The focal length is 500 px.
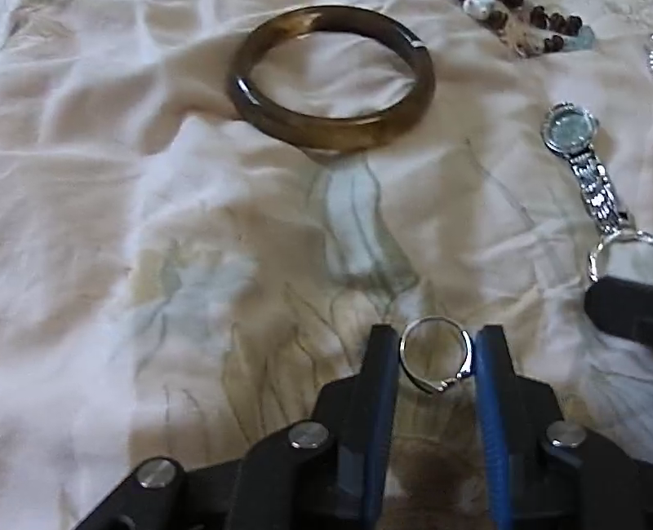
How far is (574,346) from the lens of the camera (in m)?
0.132

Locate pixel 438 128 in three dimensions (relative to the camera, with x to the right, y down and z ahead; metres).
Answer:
(0.039, -0.048, 0.170)

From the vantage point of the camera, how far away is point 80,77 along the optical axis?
16.5cm

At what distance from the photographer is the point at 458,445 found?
0.375 feet

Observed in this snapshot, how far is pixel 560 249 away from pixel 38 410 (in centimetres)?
15.7

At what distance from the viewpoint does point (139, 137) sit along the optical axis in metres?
0.152

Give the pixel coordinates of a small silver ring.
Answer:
[441,382]

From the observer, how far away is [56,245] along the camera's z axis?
126mm

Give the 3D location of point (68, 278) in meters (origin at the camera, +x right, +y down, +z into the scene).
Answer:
(-0.070, 0.005, 0.121)

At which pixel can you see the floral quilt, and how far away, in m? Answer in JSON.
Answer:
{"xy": [37, 231], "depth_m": 0.128}

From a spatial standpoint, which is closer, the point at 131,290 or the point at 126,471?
the point at 126,471

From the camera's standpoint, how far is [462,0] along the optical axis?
0.692 feet

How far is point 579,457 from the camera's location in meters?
0.069

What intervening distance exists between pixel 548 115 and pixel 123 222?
16.6 cm

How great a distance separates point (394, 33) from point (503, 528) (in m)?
0.176

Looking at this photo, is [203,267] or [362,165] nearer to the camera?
[203,267]

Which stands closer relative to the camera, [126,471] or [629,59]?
[126,471]

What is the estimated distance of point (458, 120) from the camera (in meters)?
0.176

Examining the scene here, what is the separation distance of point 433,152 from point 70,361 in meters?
0.127
